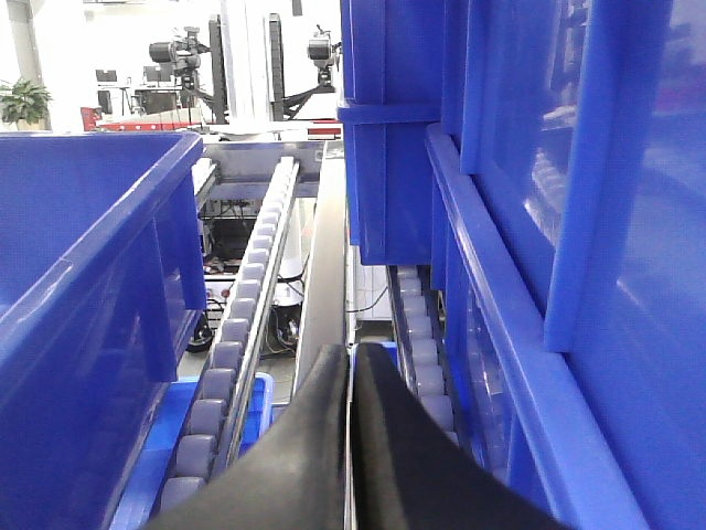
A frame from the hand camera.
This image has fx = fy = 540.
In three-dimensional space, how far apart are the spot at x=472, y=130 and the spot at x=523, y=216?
112 millimeters
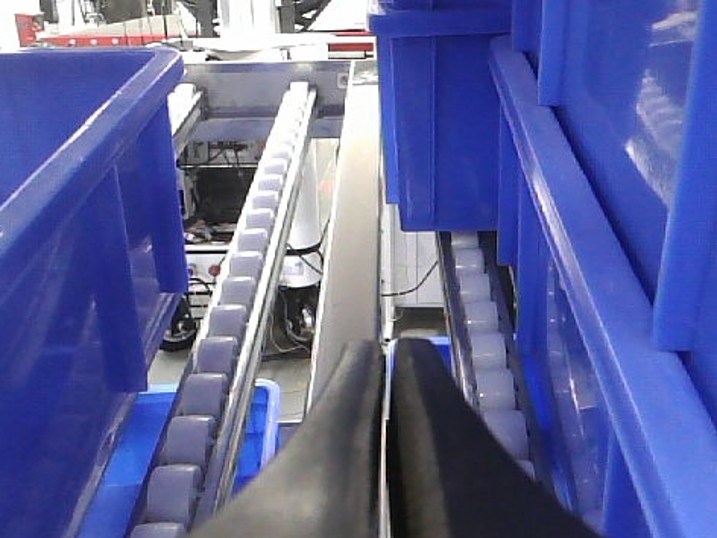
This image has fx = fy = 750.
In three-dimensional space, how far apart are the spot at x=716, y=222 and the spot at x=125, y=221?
303 millimeters
